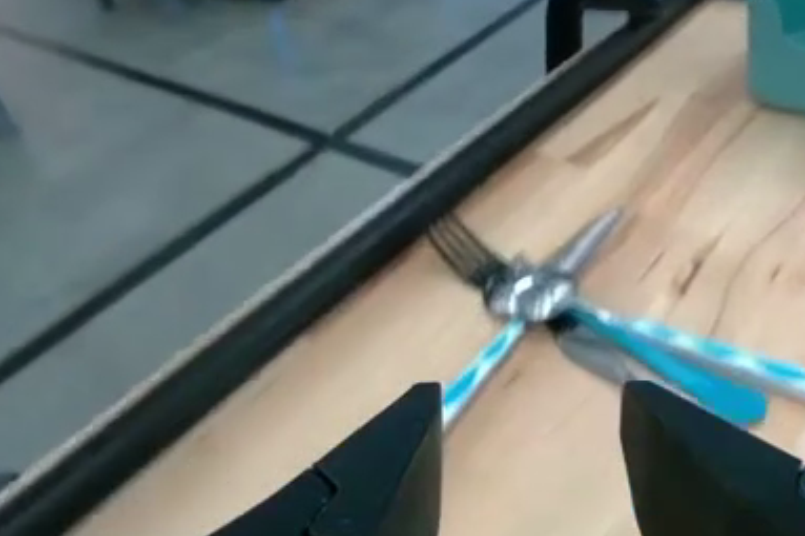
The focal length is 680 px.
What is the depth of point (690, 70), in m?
0.509
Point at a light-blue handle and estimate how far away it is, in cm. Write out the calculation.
Position in the image: (730, 400)
Edge pixels: (577, 320), (764, 416)
Apparent size = √((764 − 577)² + (416 − 320)²) = 210 px
Actual size ≈ 9.4 cm
Distance from the camera = focal length × actual size / apparent size = 680 × 9.4 / 210 = 30.4 cm
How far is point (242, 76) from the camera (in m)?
2.516
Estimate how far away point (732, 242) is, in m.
0.370
